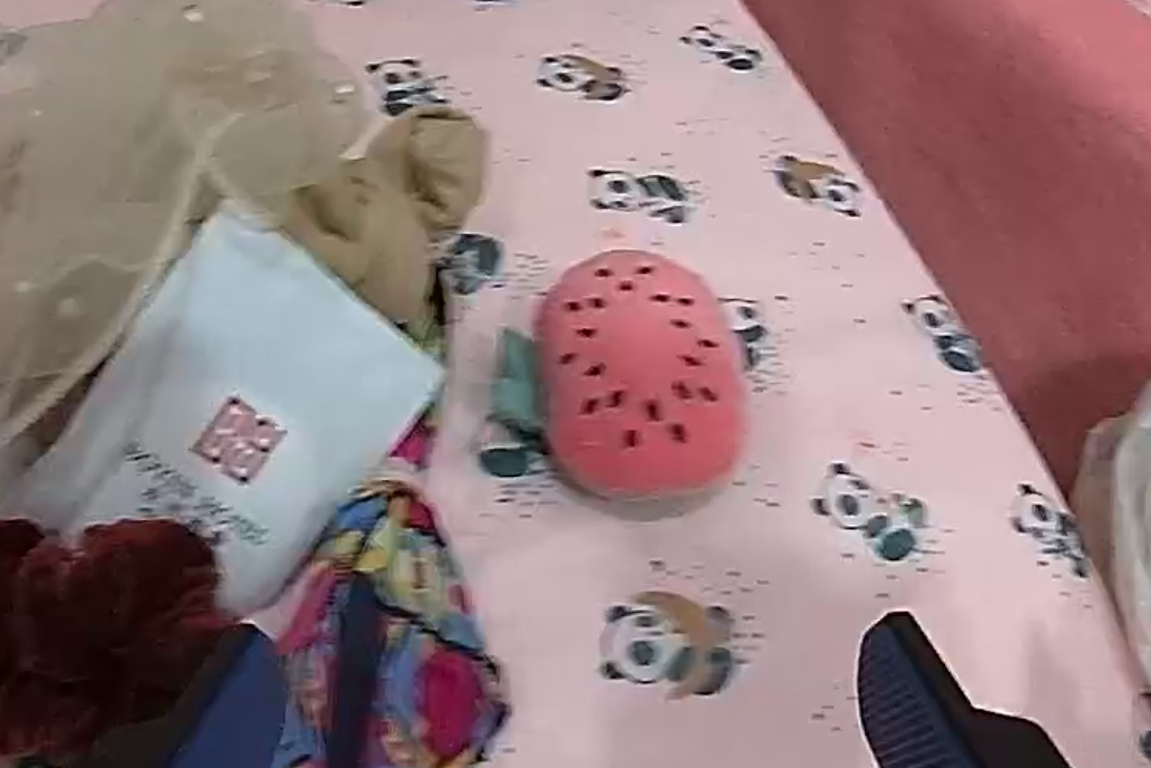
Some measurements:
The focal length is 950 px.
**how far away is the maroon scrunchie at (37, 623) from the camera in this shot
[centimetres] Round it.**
Approx. 16 cm

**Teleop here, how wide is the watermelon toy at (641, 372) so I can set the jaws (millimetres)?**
Approx. 55 mm

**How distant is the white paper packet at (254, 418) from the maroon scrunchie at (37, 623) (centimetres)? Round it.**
Approx. 7 cm

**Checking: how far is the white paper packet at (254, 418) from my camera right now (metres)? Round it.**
Approx. 0.20 m

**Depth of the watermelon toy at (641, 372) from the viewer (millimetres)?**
Approx. 245 mm

